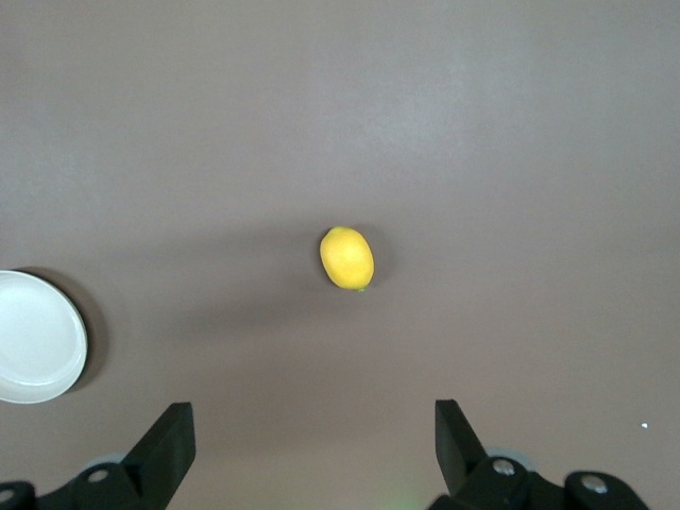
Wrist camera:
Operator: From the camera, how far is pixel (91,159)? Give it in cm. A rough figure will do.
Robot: 54cm
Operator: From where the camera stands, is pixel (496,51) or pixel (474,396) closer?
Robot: pixel (496,51)
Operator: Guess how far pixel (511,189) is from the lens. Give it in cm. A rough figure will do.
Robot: 54cm
